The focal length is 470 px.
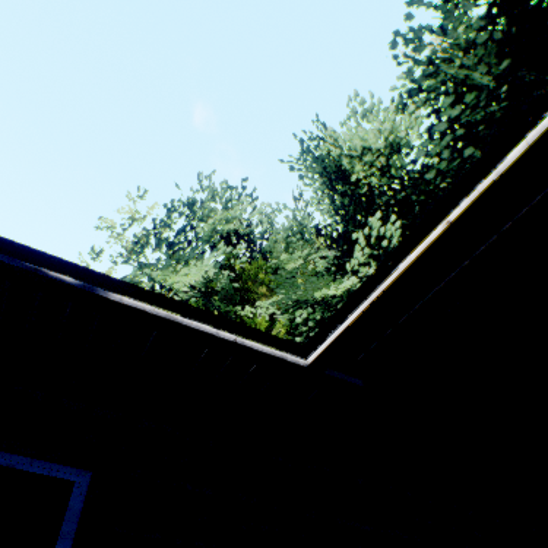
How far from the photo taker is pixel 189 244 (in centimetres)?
2281

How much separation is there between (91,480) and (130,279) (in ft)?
50.0

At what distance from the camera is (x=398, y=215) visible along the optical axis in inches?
543

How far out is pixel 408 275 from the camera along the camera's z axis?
332 centimetres

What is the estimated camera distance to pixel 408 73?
14.2m

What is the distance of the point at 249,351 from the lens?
3886mm

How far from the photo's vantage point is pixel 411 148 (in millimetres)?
13678

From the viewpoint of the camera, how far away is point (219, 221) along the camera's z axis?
21.9 m

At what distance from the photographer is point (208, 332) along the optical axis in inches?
147

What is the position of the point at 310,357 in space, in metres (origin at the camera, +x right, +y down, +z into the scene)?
(0.32, 0.73, 4.03)

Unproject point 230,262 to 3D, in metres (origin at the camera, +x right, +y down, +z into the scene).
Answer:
(-1.70, -0.40, 18.07)

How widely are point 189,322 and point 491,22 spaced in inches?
505

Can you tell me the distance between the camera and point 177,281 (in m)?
18.6

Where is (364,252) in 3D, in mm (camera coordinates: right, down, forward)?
(2250, -511, 11865)
